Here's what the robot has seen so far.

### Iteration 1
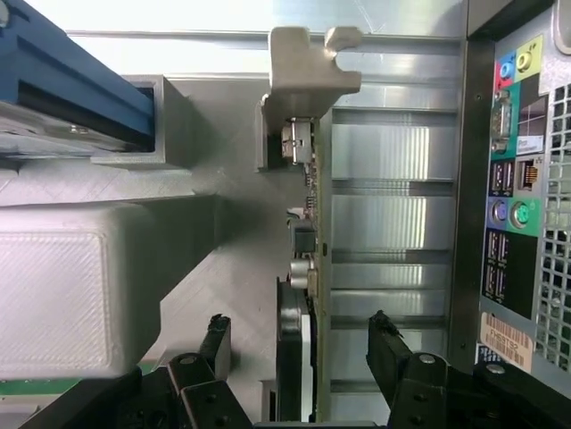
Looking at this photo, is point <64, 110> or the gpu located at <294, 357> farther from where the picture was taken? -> The gpu located at <294, 357>
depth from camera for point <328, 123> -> 19.0 cm
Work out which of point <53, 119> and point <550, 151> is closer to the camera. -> Point <53, 119>
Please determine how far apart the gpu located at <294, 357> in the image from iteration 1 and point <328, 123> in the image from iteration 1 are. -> 12.2 cm
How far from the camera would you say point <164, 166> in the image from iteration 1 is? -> 16.8 cm

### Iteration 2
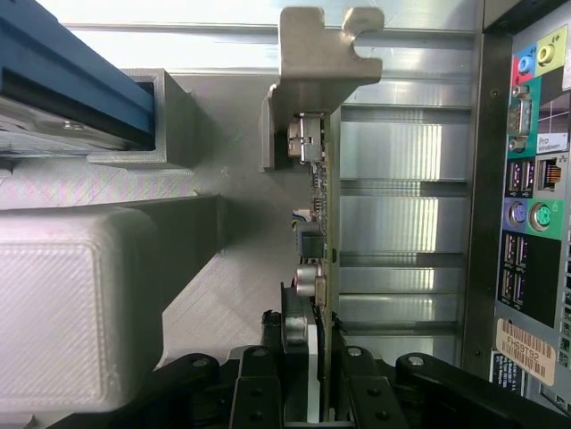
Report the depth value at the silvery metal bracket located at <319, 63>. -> 7.7 cm
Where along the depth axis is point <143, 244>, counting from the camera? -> 5.5 cm
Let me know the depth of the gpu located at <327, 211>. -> 11.9 cm
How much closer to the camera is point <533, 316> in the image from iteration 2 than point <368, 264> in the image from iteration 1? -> 4.9 cm

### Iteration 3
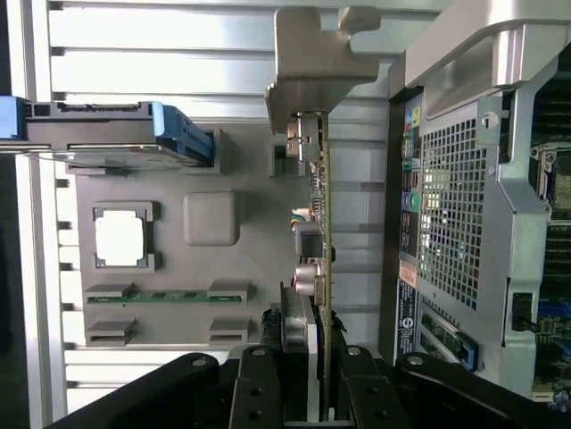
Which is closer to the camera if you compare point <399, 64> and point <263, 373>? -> Point <263, 373>
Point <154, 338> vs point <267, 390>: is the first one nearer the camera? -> No
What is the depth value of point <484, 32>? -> 17.4 cm
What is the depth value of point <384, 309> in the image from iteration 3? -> 32.9 cm

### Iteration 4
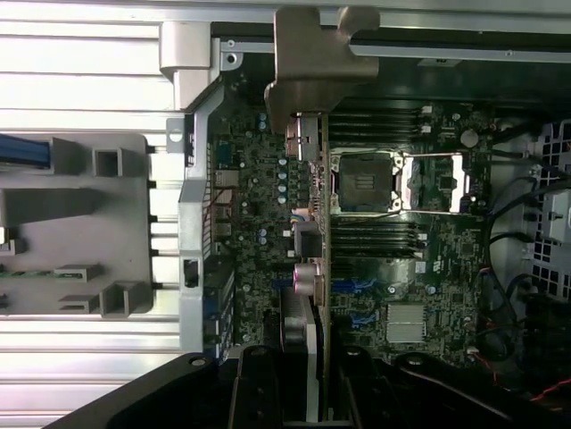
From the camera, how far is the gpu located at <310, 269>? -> 13.7 cm
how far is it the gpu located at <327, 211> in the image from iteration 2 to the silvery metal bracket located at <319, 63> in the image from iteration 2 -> 5.2 cm

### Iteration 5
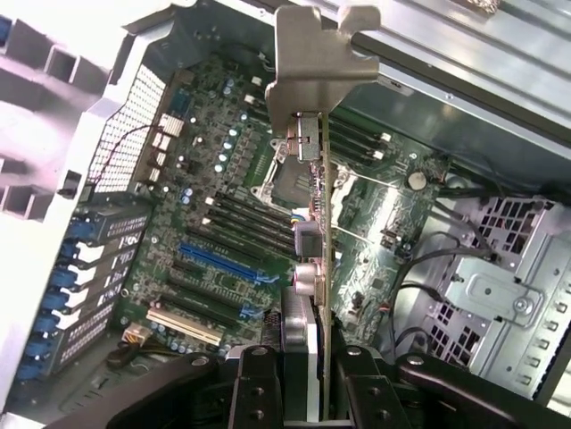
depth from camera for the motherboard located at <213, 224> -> 36.9 cm
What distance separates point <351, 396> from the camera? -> 8.3 cm
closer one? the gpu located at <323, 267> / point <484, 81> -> The gpu located at <323, 267>
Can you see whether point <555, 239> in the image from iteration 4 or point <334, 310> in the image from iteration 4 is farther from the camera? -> Point <334, 310> in the image from iteration 4
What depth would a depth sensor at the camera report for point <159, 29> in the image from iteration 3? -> 31.9 cm
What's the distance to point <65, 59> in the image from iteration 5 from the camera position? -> 35.2 cm
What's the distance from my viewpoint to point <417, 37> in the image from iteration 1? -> 19.3 cm
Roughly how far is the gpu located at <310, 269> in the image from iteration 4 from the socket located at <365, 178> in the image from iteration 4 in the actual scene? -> 26.8 cm
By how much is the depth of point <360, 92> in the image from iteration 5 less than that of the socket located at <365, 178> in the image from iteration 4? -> 7.3 cm
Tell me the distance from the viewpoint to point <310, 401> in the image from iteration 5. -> 11.2 cm
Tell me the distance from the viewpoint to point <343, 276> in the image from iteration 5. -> 39.5 cm
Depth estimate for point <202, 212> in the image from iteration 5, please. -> 38.5 cm
